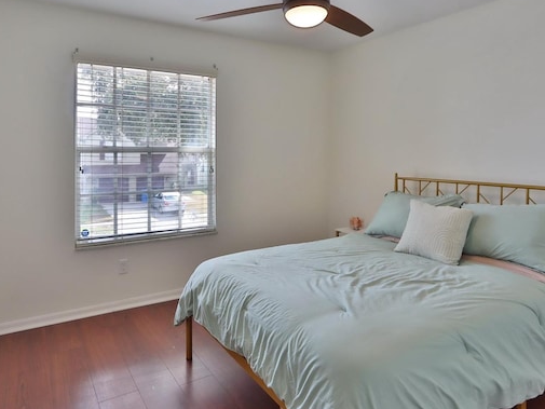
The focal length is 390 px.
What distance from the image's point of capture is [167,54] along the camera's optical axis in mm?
3304

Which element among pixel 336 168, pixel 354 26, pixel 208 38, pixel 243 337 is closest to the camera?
pixel 243 337

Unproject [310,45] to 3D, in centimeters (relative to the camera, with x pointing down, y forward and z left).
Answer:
(-162, 400, -38)

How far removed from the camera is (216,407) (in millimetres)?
2010

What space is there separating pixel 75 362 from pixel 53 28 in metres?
2.38

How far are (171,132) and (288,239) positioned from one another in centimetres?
168

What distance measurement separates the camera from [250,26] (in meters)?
3.36

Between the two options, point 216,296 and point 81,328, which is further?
point 81,328

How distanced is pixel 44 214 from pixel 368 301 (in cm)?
248

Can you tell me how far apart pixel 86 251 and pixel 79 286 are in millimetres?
283

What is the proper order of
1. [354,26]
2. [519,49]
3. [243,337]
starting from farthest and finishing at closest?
[519,49], [354,26], [243,337]

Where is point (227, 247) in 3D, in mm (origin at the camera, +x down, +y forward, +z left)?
(420, 3799, 446)

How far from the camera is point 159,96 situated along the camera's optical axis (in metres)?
3.28

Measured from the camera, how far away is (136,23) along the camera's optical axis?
3.15 metres

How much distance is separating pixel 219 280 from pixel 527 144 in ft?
7.62

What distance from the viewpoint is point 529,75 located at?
2770mm

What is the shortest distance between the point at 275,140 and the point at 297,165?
38 centimetres

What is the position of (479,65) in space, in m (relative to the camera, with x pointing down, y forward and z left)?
(-1.05, 3.03, -1.56)

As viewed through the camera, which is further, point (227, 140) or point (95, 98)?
point (227, 140)

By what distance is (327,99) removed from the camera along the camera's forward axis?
171 inches

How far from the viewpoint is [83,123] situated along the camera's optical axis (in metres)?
2.97

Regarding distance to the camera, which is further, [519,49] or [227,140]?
[227,140]

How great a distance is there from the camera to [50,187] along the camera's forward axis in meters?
2.91
